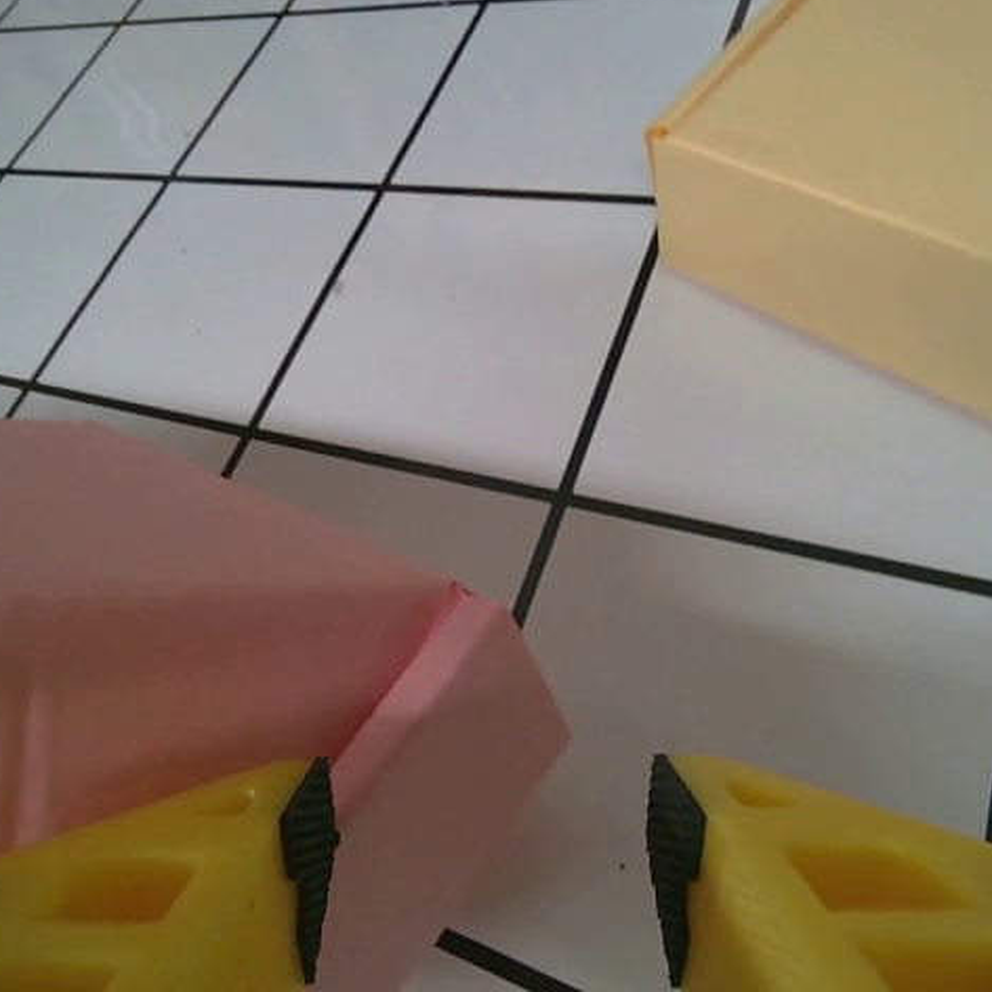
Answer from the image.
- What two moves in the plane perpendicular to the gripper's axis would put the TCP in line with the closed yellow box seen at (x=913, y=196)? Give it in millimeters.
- right 86 mm and up 53 mm
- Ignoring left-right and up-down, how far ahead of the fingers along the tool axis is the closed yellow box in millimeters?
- 107 mm
